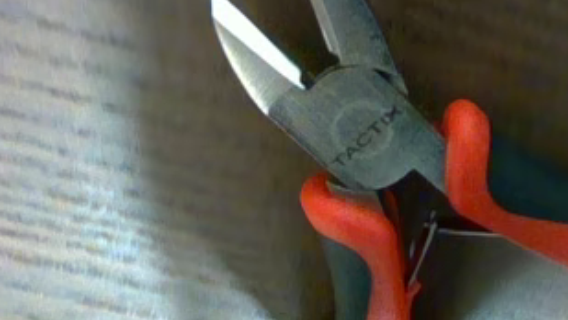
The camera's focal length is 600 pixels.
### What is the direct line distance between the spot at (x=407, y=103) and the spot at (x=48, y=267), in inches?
That's roughly 2.3 in.

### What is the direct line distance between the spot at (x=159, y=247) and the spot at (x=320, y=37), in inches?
That's roughly 1.5 in.

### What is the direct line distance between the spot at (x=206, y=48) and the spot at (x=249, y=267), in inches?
That's roughly 1.3 in.

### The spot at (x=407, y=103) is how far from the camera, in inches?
Around 2.9 in.

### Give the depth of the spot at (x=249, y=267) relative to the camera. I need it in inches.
The depth is 3.5 in.

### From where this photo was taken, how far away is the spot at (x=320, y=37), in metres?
0.072 m or so.

